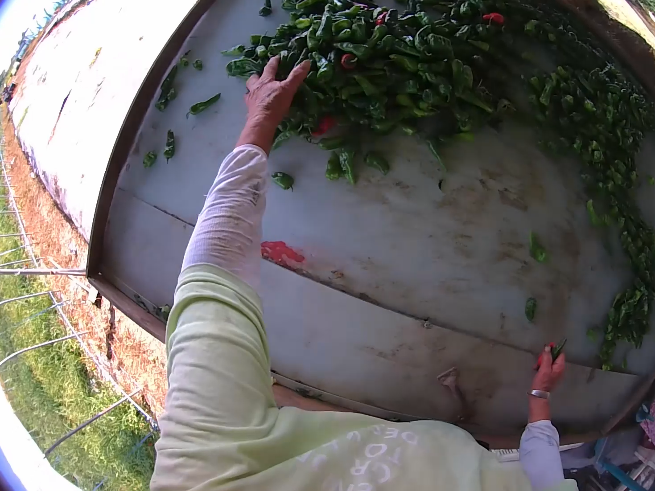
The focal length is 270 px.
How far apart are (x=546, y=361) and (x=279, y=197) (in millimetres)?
574

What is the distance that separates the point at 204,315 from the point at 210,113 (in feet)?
1.396

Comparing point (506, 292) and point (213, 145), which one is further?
point (213, 145)

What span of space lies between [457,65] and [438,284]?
0.364 m

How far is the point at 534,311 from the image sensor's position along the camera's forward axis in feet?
1.296

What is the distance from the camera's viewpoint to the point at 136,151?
1.603 feet

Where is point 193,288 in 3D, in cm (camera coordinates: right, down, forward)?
(-12.3, 3.9, 22.6)

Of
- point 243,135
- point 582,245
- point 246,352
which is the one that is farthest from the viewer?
point 582,245

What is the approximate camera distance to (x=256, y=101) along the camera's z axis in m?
0.342

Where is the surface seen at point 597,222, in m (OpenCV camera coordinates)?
(0.575, -0.047, 0.365)

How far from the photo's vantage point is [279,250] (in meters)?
0.455

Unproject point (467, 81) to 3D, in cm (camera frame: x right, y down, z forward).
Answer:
(22.7, -27.2, 34.8)

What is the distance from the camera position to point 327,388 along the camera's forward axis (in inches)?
17.48

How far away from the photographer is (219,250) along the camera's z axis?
257 mm

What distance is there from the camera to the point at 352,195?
0.434m

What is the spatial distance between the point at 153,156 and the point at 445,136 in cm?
56.6

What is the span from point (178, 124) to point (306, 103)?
294mm

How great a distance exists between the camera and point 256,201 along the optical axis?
30.2 centimetres

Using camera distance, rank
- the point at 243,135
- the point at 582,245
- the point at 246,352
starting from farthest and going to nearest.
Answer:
the point at 582,245
the point at 243,135
the point at 246,352

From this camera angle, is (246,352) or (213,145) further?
(213,145)

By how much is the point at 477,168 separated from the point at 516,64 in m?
0.271

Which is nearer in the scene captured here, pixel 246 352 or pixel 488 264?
pixel 246 352

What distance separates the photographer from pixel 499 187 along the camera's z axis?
40.2 centimetres
